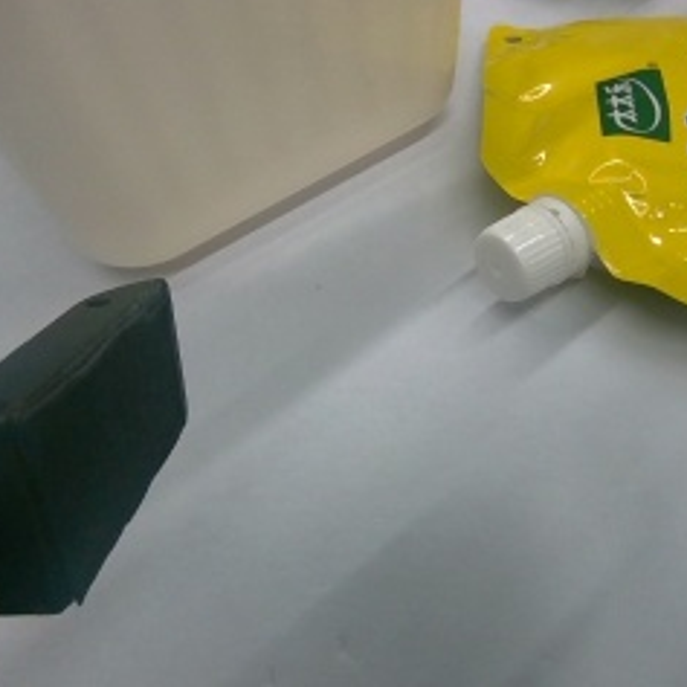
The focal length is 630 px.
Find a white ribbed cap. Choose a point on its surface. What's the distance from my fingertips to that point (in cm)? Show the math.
Where the fingertips would meet: pixel (466, 375), depth ≈ 11.2 cm
White ribbed cap: pixel (534, 247), depth ≈ 14.8 cm
Ahead = object depth - fingertip depth = 14.8 - 11.2 = 3.6 cm
Right of the fingertips ≈ 2.0 cm
Down from the fingertips ≈ -2.8 cm
Total distance = √(ahead² + right² + down²) = √(3.6² + 2.0² + (-2.8)²) = 5.0 cm
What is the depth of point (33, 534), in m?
0.06
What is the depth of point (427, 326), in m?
0.16
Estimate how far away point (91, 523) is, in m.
0.07
